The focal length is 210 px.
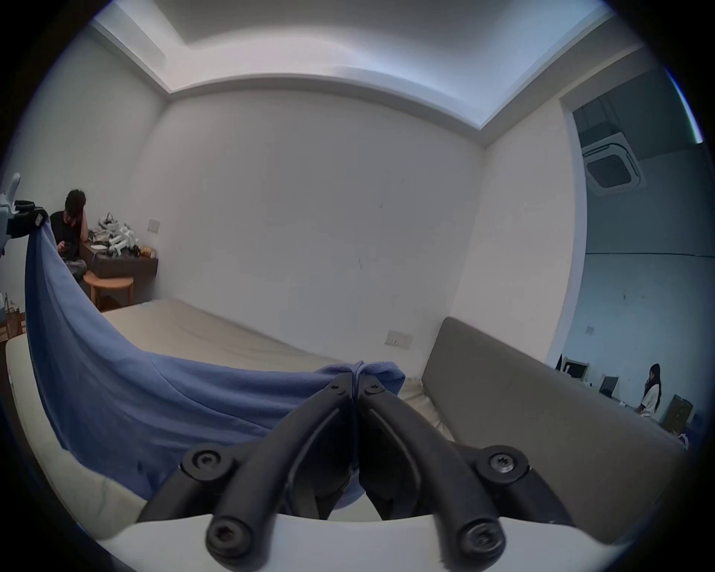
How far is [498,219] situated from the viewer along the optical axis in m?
1.035

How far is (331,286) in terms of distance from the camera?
1.316 meters

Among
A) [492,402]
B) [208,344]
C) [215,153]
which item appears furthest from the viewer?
[215,153]

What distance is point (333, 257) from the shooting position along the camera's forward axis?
130.0cm

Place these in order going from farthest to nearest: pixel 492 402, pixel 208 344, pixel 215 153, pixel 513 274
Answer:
pixel 215 153
pixel 208 344
pixel 513 274
pixel 492 402

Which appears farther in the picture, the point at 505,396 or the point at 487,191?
the point at 487,191

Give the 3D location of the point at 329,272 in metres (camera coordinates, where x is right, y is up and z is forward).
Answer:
(-0.175, 0.087, 1.307)

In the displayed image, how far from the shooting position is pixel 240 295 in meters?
1.291

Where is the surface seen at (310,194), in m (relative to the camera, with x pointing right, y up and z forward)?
(-0.303, 0.593, 1.256)

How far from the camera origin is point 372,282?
1325 millimetres

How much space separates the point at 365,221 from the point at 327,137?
0.672 metres

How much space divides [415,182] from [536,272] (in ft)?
3.099

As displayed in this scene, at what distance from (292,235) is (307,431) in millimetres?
1330

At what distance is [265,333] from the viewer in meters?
1.322

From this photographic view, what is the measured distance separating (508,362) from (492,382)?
0.386 ft

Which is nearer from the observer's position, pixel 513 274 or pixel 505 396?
pixel 505 396

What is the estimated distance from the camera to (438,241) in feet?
4.328

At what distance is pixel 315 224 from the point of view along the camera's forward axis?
1.276 meters

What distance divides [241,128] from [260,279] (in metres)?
1.208

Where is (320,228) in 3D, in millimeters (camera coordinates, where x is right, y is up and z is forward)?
(-237, 365, 1279)

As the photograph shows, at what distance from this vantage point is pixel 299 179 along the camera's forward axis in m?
1.241

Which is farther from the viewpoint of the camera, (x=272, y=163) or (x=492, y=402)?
(x=272, y=163)

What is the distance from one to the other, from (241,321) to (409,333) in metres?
1.147
